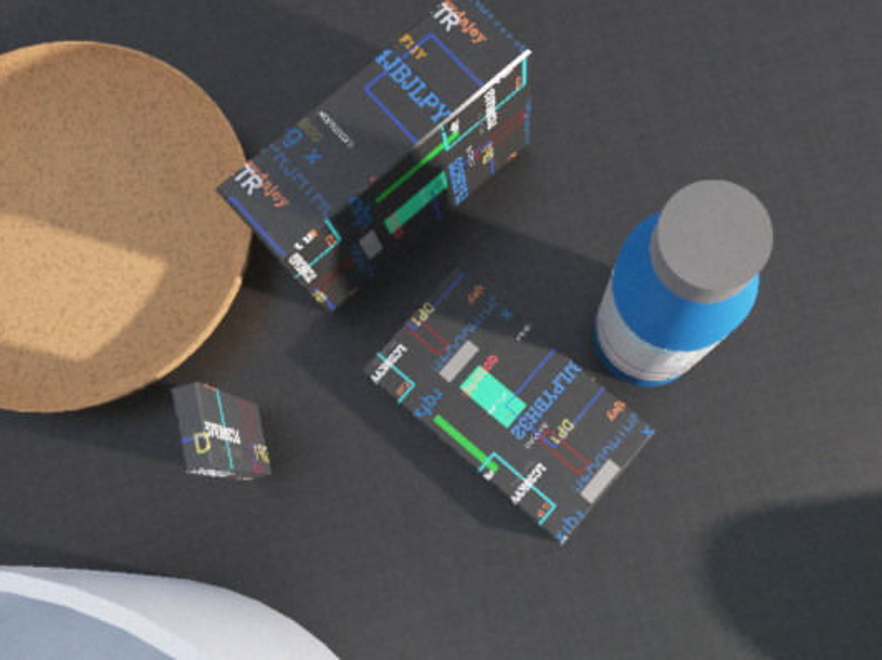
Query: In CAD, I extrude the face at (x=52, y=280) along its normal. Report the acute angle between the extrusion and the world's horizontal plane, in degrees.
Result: approx. 90 deg
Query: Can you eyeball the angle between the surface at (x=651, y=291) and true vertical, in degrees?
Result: approx. 20 deg
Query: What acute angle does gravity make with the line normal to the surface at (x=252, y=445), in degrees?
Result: approx. 90 deg
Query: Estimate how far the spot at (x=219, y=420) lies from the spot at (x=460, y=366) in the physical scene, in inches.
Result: approx. 3.5 in
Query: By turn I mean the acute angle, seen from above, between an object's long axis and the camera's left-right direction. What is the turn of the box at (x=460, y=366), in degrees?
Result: approx. 42 deg
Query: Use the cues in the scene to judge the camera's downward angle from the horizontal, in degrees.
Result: approx. 76 deg
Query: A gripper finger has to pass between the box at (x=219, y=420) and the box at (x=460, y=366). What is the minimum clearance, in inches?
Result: approx. 1.8 in
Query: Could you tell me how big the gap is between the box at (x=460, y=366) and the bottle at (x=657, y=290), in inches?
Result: approx. 0.4 in
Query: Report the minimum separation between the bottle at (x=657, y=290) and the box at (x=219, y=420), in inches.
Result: approx. 5.4 in
